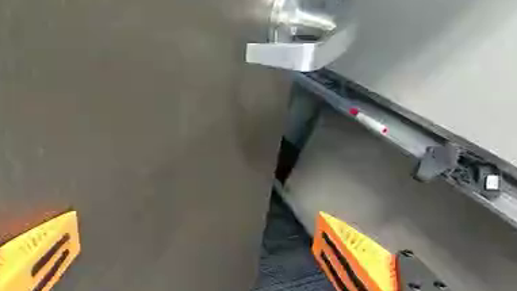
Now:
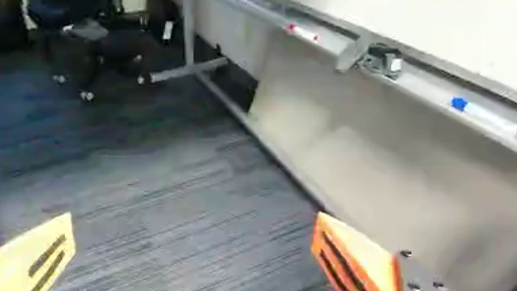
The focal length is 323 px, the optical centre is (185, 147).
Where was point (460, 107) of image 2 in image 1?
out of view
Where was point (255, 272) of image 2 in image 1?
out of view
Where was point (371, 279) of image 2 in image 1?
on the gripper
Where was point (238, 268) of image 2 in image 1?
out of view
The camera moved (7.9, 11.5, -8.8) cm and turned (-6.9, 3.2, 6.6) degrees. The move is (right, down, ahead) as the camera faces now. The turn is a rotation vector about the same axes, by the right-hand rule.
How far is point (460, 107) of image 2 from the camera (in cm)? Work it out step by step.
Match in image 1: out of view, so can't triangulate
Depth by eye ≈ 62.4 cm
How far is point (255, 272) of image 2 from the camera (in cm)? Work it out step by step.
Match in image 1: out of view, so can't triangulate
Depth by eye ≈ 109.9 cm
